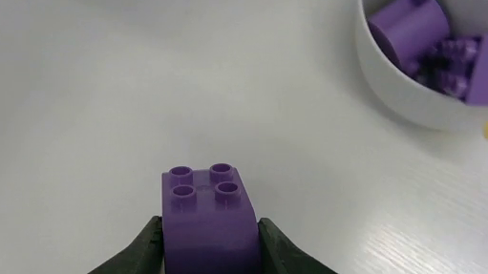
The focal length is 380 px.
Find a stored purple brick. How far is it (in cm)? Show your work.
Position in the image: (209, 223)
Endpoints: (162, 228), (256, 222)
Size in pixels = sqrt((256 - 162)**2 + (228 - 222)**2) = 94 px
True size ~ 3.2 cm
Depth = focal length * true size / size in pixels = 380 * 3.2 / 94 = 12.9 cm
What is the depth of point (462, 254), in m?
0.270
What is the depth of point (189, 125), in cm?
35.2
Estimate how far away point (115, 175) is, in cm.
36.9
